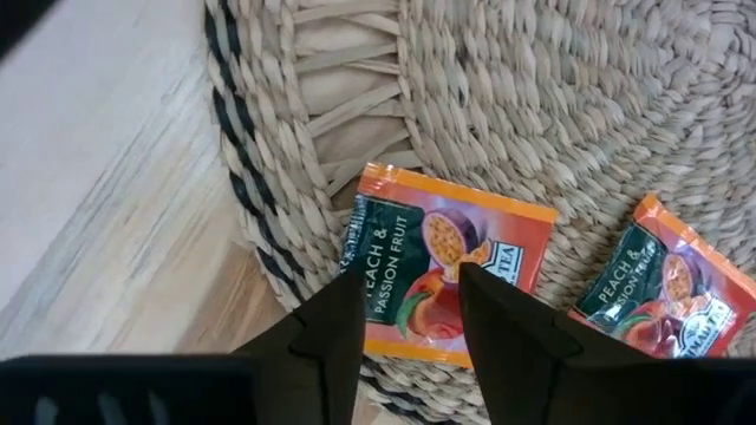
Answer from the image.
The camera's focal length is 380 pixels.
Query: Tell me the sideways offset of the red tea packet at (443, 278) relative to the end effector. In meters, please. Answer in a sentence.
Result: Measured sideways from the fingers, the position of the red tea packet at (443, 278) is 0.012 m to the right.
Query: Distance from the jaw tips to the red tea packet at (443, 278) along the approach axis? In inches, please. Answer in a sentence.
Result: Only counting the approach direction, the red tea packet at (443, 278) is forward of the fingertip plane by 0.9 in.
